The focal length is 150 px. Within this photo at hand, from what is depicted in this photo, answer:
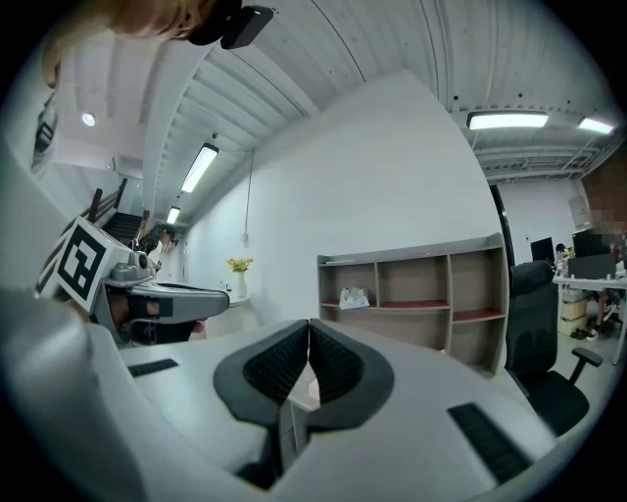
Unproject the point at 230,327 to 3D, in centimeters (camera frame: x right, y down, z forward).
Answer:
(-59.4, 57.4, 92.3)

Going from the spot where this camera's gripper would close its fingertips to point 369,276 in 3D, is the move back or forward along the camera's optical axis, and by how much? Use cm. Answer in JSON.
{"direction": "forward", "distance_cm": 66.7}

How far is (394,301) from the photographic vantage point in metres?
0.682

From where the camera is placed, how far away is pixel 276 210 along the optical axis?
1.306 m

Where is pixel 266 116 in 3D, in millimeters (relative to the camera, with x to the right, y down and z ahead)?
(-527, -1534, 1335)

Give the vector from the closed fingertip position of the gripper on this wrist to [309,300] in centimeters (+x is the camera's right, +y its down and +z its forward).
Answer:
(-1.7, 30.5, 88.9)

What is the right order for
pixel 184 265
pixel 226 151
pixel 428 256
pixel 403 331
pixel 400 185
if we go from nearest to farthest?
1. pixel 428 256
2. pixel 403 331
3. pixel 400 185
4. pixel 226 151
5. pixel 184 265

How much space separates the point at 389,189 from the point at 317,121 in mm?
1046

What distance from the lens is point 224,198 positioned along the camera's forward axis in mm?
2138

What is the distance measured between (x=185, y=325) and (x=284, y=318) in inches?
42.90

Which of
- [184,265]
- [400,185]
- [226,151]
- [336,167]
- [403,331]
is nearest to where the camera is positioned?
[403,331]

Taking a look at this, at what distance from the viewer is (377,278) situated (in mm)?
631

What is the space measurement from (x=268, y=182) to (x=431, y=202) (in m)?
1.421

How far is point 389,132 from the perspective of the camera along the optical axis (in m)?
0.766

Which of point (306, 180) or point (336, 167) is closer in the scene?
point (336, 167)

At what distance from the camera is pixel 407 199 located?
69.7cm

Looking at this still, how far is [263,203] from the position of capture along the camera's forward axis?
57.12 inches

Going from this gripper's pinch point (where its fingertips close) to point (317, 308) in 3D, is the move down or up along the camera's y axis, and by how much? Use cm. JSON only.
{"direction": "down", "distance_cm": 34.4}

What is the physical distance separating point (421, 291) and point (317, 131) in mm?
1456

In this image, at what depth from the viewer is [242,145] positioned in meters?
1.714

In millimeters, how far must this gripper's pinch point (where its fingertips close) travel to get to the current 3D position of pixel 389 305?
665

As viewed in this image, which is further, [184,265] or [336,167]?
[184,265]

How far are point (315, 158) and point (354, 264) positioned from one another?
93.0 cm

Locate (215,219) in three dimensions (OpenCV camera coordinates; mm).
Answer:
(-1707, -521, 2301)

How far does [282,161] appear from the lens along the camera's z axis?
136.6cm

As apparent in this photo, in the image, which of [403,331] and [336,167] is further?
[336,167]

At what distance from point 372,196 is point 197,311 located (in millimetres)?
913
